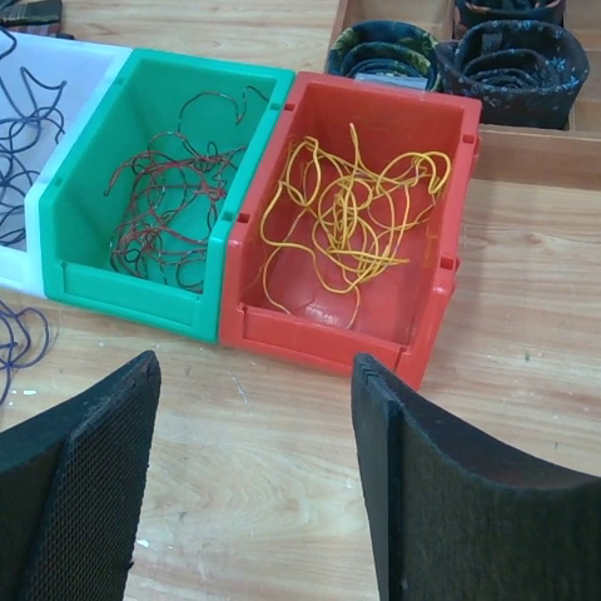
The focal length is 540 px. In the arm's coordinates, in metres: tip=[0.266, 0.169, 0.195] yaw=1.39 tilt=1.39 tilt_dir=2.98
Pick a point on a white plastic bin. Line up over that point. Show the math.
White plastic bin: at (82, 63)
Going straight down, the gripper lands at: (299, 491)
Gap right in the picture: about -0.150 m
Gap up in the picture: about 0.288 m
Picture right, in the arm's axes = (cos(yaw), sin(yaw)) = (cos(1.39), sin(1.39)) = (0.180, 0.984)
Picture up, in the arm's axes = (-sin(yaw), cos(yaw)) = (-0.984, 0.180)
Move = gap right * picture right + gap up * picture up = -0.150 * (0.180, 0.984) + 0.288 * (-0.984, 0.180) = (-0.310, -0.096) m
Target = tip + move = (0.266, 0.169) + (-0.310, -0.096) = (-0.044, 0.073) m
Length of the move = sqrt((-0.310)^2 + (-0.096)^2) = 0.325 m
Lined up before moving (within 0.02 m)? 0.325 >= 0.02, so no
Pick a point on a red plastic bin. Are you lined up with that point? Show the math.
Red plastic bin: at (406, 122)
Going straight down, the gripper lands at: (299, 491)
Gap right in the picture: about 0.078 m
Gap up in the picture: about 0.215 m
Picture right, in the arm's axes = (cos(yaw), sin(yaw)) = (cos(1.39), sin(1.39)) = (0.180, 0.984)
Picture up, in the arm's axes = (-sin(yaw), cos(yaw)) = (-0.984, 0.180)
Move = gap right * picture right + gap up * picture up = 0.078 * (0.180, 0.984) + 0.215 * (-0.984, 0.180) = (-0.198, 0.115) m
Target = tip + move = (0.266, 0.169) + (-0.198, 0.115) = (0.068, 0.284) m
Length of the move = sqrt((-0.198)^2 + 0.115^2) = 0.229 m
Lined up (within 0.02 m)? 0.229 >= 0.02, so no
